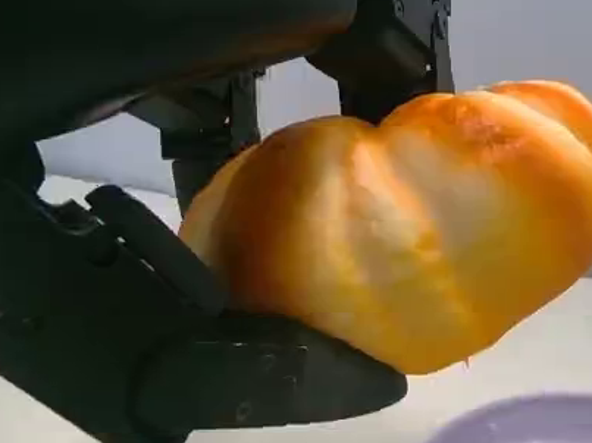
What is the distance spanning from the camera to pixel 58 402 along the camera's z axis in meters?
0.09

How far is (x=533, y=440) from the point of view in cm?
25.8

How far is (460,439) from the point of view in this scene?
0.794 ft

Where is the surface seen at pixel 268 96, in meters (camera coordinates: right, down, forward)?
(-0.022, -0.104, 0.476)

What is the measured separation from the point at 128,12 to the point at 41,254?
0.118ft

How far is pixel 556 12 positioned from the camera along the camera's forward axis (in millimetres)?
403

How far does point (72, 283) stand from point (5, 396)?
0.732 feet

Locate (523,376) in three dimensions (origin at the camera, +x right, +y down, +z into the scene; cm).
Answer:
(13.3, 9.1, 33.2)

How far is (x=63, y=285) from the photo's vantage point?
3.25 inches

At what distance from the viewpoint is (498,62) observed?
42.7 cm

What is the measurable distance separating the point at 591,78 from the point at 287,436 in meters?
0.35

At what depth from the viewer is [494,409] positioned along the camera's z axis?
0.840 feet

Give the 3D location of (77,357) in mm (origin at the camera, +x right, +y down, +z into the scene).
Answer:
(-30, 19, 85)

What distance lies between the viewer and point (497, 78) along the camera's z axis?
0.43 meters

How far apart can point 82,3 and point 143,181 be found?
0.50 metres

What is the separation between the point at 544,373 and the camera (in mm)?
338
